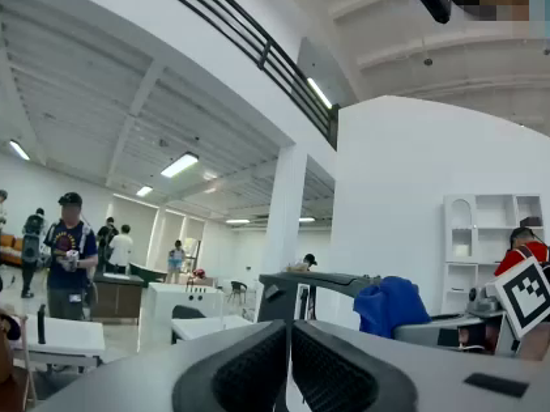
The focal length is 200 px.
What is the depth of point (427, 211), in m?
1.91
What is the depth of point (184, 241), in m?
5.33
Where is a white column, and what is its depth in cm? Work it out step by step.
Position in the image: (282, 219)
Edge pixels: (270, 206), (301, 210)
Size in pixels = √((301 - 270)² + (210 - 206)²) = 31 px
True size ≈ 31.5 cm
Distance from the camera = focal length × true size / size in pixels = 200 × 31.5 / 31 = 203.2 cm
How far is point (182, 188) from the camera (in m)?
4.71
